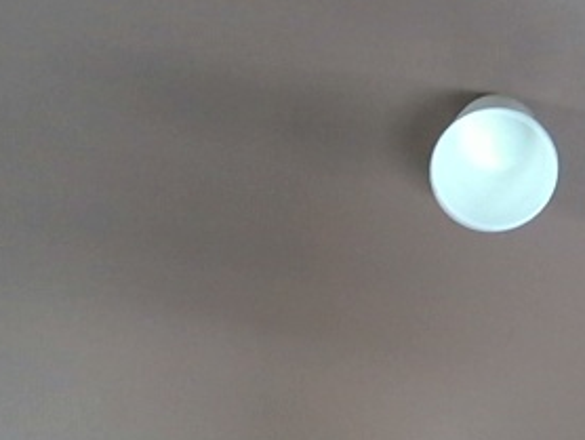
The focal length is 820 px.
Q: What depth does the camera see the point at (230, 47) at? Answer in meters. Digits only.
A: 0.573
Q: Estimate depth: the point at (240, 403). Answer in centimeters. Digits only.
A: 68.4
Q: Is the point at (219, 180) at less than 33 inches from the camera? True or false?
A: true
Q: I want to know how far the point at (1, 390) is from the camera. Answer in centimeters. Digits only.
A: 73.8
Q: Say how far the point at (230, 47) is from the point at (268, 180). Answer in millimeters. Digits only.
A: 99
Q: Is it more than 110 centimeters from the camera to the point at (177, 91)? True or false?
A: false
